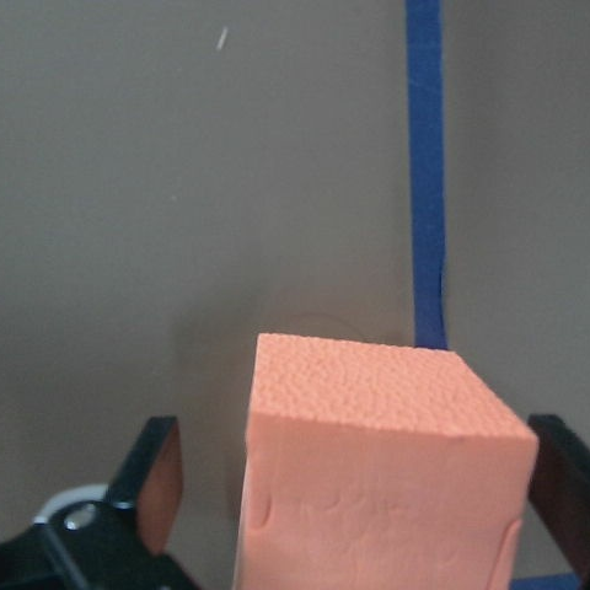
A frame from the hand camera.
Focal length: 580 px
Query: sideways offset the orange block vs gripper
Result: Should be 0.005 metres right.
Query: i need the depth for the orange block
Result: About 0.112 metres from the camera.
